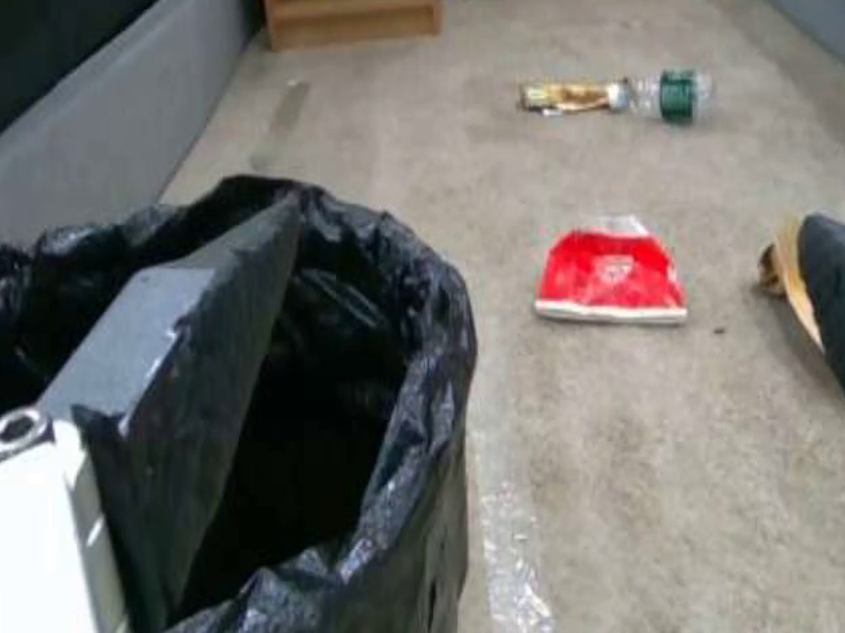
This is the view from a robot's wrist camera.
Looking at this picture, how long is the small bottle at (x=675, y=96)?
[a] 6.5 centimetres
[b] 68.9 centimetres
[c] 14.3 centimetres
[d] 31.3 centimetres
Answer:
c
